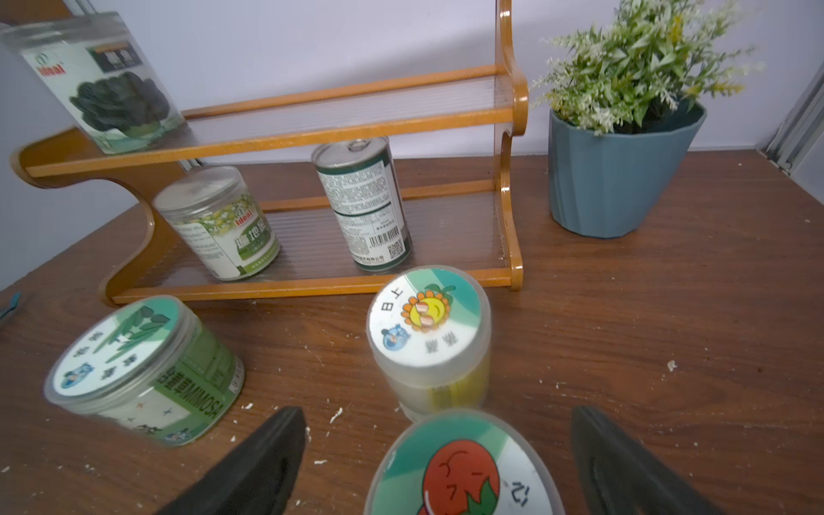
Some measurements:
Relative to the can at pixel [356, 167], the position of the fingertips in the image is lower.
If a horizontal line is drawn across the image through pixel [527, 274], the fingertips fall below it.
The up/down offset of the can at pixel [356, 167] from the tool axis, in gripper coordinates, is 0.042 meters up.
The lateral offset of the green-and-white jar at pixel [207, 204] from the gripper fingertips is 0.227 meters to the left.
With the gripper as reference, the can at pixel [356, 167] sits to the left.
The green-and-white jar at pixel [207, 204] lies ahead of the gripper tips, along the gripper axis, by 0.223 meters.
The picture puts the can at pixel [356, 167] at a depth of 0.256 meters.
